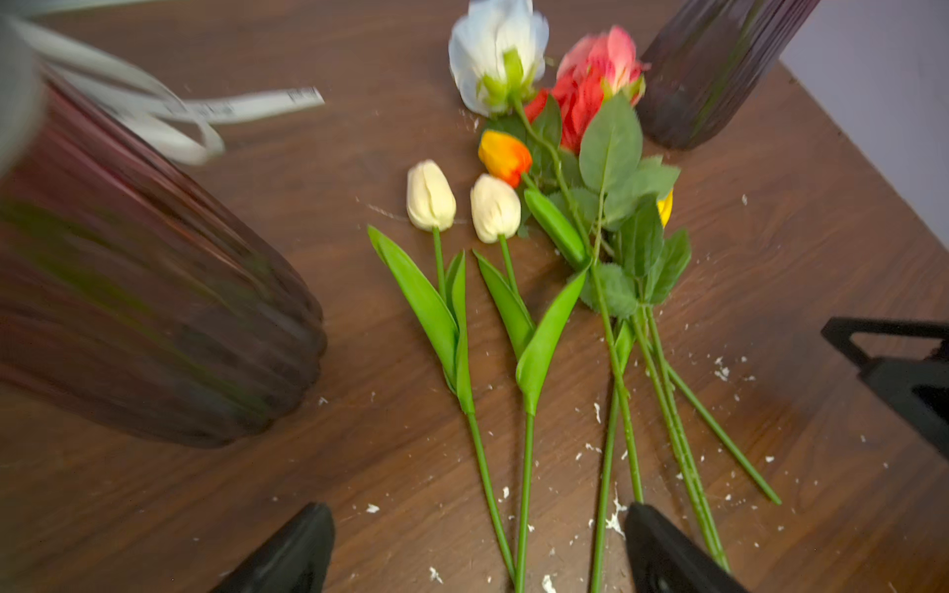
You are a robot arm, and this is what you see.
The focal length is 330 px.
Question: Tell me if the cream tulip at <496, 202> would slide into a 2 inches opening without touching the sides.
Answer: yep

